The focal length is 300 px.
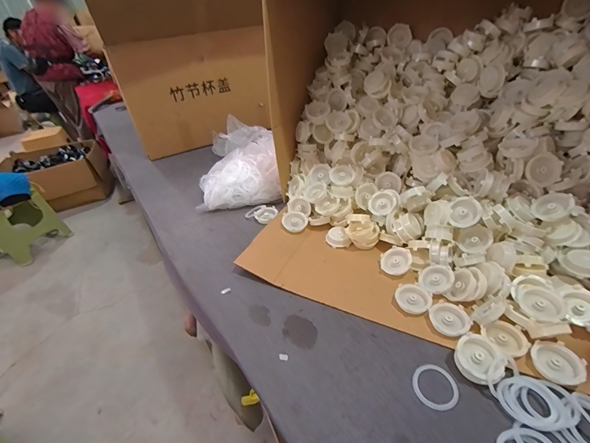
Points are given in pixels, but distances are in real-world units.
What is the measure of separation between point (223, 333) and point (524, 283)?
502 mm

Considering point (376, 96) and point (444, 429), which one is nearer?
point (444, 429)

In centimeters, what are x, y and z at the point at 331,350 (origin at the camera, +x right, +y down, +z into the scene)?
(5.6, 20.1, 46.3)

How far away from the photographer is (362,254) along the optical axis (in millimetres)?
630

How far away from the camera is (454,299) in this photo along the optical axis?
50.7cm

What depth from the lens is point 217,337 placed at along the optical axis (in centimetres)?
51.1

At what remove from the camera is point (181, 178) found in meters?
1.04

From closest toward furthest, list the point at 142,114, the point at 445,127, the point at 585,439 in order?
the point at 585,439 < the point at 445,127 < the point at 142,114

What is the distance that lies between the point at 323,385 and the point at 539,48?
0.79 meters

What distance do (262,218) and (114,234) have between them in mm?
1870

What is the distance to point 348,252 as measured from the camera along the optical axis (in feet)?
2.09

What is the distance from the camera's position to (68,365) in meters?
1.31

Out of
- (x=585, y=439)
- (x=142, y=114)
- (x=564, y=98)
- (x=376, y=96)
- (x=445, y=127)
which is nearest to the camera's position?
(x=585, y=439)

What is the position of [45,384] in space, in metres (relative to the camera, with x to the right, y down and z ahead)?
(-1.040, 0.679, 1.240)

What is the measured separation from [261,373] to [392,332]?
0.702ft

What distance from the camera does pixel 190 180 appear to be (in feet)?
3.34

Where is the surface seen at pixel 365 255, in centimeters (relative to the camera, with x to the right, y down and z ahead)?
(14.8, 7.2, 62.8)

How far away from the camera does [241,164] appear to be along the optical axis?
0.80 m

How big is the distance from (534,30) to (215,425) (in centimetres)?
142.9

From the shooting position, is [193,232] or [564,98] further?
[193,232]

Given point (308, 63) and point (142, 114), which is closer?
point (308, 63)

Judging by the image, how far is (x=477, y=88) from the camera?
2.214 ft

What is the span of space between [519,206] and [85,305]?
6.155ft
